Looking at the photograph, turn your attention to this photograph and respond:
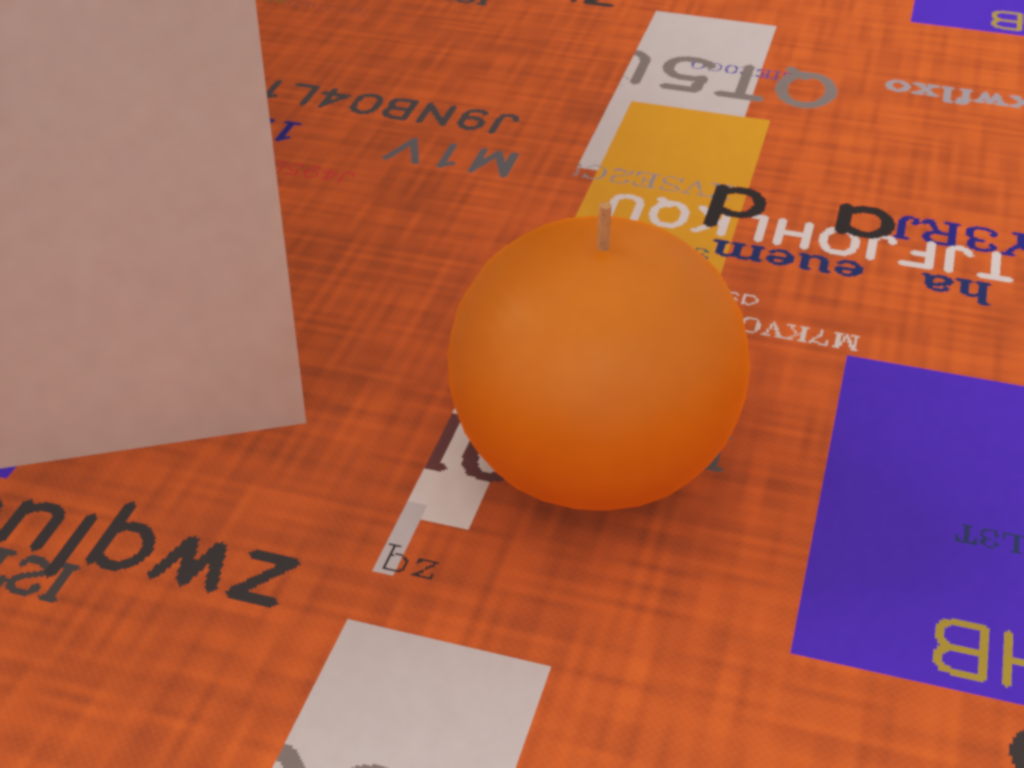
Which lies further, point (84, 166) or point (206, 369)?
point (206, 369)

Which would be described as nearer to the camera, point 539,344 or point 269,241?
point 539,344

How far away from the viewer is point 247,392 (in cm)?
33.1

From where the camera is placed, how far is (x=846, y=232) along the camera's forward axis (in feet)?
1.324

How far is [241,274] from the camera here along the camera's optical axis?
31.1cm

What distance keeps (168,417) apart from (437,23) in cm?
22.8

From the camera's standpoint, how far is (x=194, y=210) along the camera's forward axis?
29.8 cm

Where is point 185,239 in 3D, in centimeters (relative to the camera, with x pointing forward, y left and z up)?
(30.2, 6.9, 3.0)

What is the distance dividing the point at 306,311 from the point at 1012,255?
193 mm

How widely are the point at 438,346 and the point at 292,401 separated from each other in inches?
1.77

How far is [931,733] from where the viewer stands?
0.272 metres

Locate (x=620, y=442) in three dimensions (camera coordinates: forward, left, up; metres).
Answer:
(0.283, -0.021, -0.012)

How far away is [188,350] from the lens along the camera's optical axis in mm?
320

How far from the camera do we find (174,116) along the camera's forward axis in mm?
284

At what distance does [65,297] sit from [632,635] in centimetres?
13.8

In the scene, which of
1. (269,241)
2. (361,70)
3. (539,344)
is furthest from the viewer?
(361,70)

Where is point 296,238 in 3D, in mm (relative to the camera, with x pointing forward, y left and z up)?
(401, 60, 41)

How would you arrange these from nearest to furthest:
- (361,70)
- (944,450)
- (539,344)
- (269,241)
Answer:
1. (539,344)
2. (269,241)
3. (944,450)
4. (361,70)

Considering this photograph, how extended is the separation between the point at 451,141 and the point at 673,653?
8.21 inches

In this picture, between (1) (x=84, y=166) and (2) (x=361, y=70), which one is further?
(2) (x=361, y=70)

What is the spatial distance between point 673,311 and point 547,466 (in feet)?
0.131

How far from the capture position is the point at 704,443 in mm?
292

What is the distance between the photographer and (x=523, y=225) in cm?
40.6
